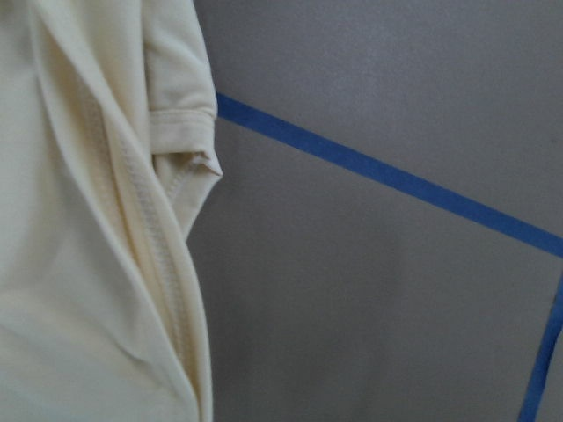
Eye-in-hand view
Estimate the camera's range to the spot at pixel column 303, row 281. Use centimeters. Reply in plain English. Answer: The distance between the lens and the spot at pixel column 303, row 281 is 19.3cm.
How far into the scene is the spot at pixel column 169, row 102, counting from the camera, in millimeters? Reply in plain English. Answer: Looking through the camera, the spot at pixel column 169, row 102 is about 175mm away.
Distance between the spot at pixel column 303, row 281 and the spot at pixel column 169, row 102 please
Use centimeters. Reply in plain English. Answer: The direct distance between the spot at pixel column 303, row 281 and the spot at pixel column 169, row 102 works out to 10.1cm.
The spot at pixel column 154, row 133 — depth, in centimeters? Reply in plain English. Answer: Looking through the camera, the spot at pixel column 154, row 133 is about 17.4cm away.
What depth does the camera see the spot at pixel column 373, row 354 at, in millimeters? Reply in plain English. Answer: Looking through the camera, the spot at pixel column 373, row 354 is about 198mm away.
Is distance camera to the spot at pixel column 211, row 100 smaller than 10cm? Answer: no
